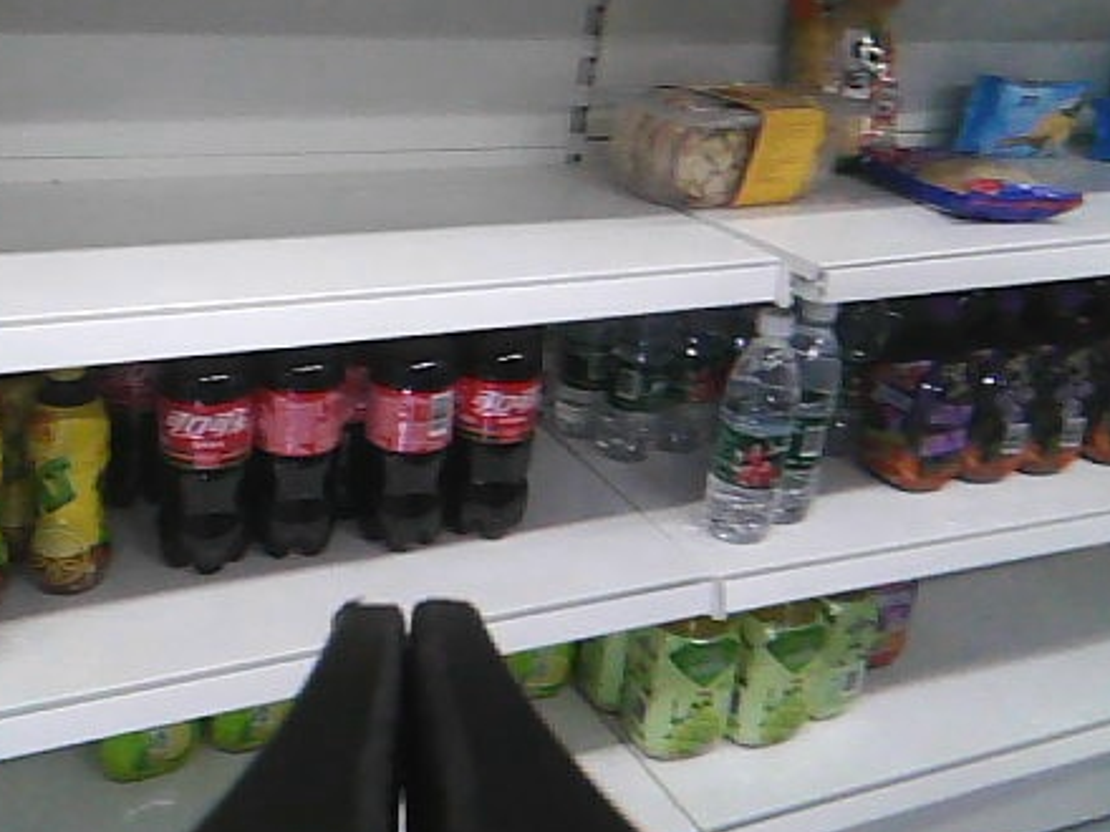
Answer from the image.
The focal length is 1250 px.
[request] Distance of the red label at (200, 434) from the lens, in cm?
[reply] 100.0 centimetres from the camera.
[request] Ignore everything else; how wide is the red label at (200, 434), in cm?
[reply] Approximately 7.2 centimetres.
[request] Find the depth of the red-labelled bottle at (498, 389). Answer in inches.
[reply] About 42.1 inches from the camera.
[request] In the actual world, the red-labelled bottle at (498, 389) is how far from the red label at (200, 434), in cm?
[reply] It comes to 25.6 centimetres.
